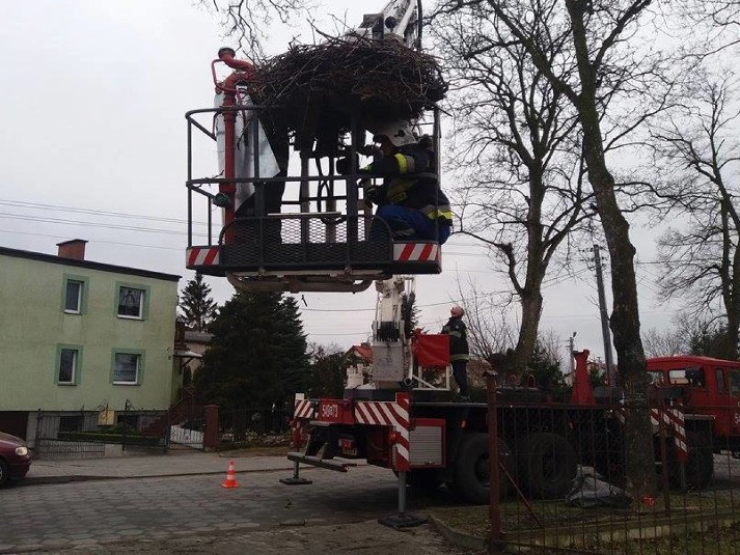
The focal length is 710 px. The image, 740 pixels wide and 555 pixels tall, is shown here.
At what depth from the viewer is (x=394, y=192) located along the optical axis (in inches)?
318

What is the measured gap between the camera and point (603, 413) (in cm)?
1023

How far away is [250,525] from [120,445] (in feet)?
41.4

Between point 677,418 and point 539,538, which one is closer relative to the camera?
point 539,538

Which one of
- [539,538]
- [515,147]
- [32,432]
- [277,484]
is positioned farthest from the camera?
[32,432]

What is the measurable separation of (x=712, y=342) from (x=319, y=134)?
1434 inches

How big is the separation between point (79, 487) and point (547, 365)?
15.5 metres

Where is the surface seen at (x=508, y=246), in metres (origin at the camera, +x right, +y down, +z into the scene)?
(3.73, -0.85, 19.42)

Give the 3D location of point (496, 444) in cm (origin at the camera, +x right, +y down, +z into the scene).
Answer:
(130, 172, 741)

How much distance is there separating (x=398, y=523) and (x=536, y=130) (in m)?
13.4

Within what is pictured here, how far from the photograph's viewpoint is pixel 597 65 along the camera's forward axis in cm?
1148

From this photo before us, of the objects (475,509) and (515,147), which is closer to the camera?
(475,509)

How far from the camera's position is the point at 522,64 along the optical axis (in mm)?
17903

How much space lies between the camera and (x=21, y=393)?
25.9m

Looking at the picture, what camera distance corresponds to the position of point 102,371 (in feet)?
94.0

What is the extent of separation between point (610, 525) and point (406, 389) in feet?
11.0

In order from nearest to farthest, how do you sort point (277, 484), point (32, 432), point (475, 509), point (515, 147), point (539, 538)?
point (539, 538) < point (475, 509) < point (277, 484) < point (515, 147) < point (32, 432)

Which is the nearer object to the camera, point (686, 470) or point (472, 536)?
point (472, 536)

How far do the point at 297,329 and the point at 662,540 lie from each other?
2326cm

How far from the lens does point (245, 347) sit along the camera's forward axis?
88.7ft

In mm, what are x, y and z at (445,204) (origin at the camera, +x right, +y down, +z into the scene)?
(865, -832, 8181)

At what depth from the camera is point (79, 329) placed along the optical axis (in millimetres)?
27934

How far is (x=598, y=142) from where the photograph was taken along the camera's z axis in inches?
424
